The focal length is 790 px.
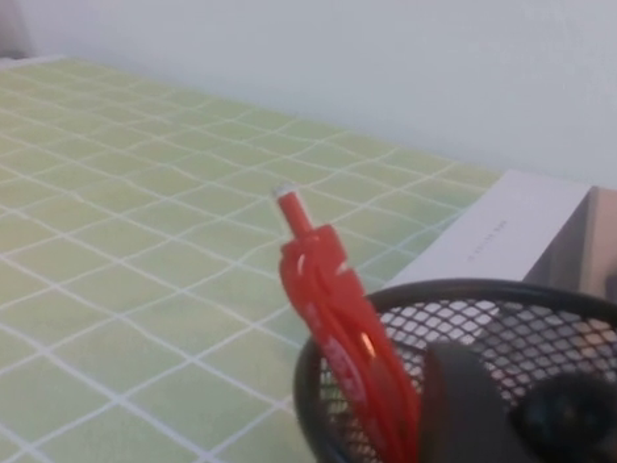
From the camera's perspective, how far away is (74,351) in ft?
1.09

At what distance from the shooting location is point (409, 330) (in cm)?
19.6

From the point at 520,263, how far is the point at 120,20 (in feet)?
1.82

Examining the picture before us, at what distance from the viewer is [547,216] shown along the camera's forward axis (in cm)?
43.3

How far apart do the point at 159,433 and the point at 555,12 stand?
370 millimetres

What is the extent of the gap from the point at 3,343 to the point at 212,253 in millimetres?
128

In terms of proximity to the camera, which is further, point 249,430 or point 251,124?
point 251,124

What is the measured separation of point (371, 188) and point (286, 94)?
19.3 centimetres

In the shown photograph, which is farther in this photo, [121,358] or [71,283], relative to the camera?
[71,283]

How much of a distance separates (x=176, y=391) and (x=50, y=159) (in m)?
0.30

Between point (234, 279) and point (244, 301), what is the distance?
24 mm

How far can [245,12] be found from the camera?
68.3 cm

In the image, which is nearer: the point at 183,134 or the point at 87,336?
the point at 87,336

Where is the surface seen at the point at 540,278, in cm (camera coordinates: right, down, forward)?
(10.4, 2.1, 36.5)

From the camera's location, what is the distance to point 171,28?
29.59 inches

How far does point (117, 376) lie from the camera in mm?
318

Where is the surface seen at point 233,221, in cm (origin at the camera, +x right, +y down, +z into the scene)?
(-4.4, -0.6, 47.0)

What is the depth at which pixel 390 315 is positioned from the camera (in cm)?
19.5

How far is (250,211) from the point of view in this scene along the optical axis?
0.49 meters

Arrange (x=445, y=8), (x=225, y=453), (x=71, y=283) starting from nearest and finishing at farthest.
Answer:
(x=225, y=453) → (x=71, y=283) → (x=445, y=8)

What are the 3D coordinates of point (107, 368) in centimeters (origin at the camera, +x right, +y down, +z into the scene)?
(-8.3, 5.7, 32.2)

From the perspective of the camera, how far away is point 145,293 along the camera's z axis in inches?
15.07

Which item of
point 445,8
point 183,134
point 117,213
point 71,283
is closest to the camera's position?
point 71,283
